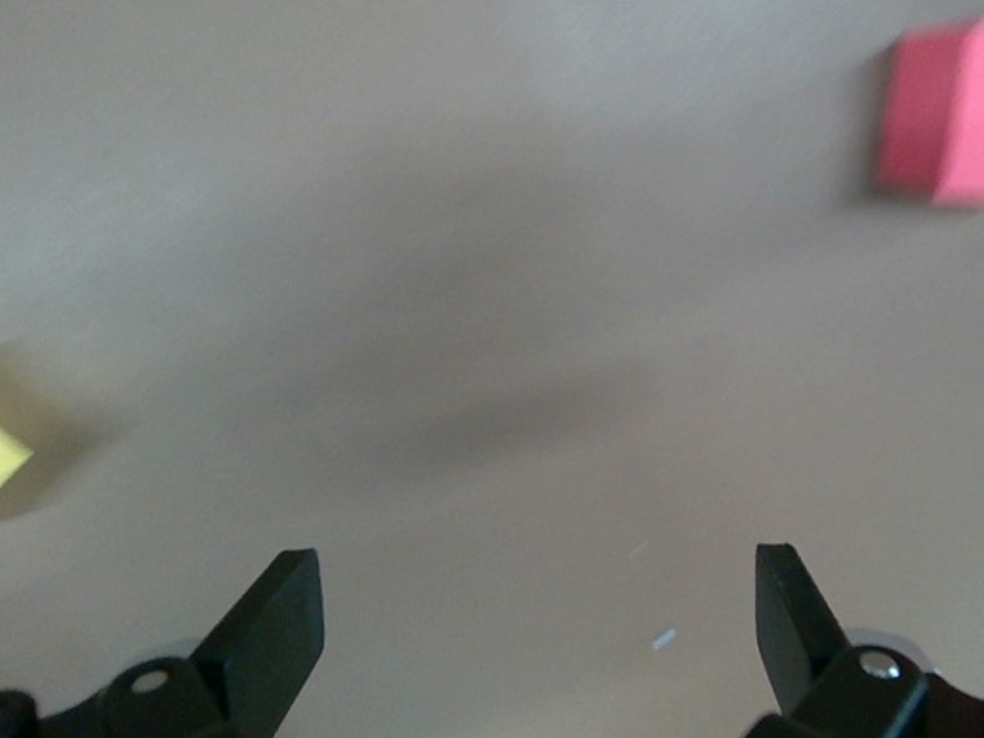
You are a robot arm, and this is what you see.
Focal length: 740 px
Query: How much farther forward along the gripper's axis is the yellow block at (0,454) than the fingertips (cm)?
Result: 17.2
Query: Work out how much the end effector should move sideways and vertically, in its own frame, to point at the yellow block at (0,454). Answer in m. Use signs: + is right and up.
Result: (-0.258, -0.036)
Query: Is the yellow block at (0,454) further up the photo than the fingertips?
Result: yes
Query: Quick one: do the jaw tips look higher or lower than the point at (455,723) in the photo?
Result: higher
